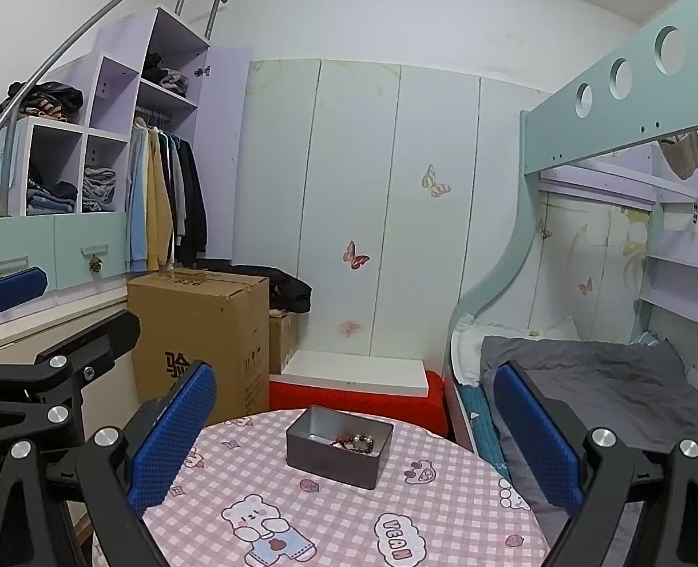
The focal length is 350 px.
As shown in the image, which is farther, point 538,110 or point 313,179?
point 313,179

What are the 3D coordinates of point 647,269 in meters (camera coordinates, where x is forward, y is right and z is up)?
(1.443, 1.656, 0.046)

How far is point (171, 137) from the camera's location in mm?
1325

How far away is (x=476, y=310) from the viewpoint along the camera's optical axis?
161.5 centimetres

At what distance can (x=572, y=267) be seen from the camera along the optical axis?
153.2 cm

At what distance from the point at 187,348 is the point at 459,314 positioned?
1.196m

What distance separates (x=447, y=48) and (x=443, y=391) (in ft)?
5.548

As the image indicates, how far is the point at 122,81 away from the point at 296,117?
2.784ft

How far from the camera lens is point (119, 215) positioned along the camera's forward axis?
3.615 ft

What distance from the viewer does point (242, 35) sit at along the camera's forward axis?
1.507 meters

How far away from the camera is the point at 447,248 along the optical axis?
1603mm

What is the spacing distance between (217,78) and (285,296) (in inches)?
45.38

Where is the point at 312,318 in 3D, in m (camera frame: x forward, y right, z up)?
(1.739, -0.182, -0.175)

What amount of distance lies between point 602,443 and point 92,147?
1.580m

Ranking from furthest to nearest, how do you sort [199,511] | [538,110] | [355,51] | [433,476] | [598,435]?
[355,51], [538,110], [433,476], [199,511], [598,435]

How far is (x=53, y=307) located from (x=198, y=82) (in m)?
1.291

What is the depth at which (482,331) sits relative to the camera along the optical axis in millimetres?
1570

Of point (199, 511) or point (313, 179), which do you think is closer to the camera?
point (199, 511)

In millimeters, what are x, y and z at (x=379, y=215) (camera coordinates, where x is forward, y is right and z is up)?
(1612, 141, 314)

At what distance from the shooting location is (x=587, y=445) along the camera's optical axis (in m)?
0.065

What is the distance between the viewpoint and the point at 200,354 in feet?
3.454

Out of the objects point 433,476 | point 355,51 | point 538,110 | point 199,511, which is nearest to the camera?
point 199,511

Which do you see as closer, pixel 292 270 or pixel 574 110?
pixel 574 110
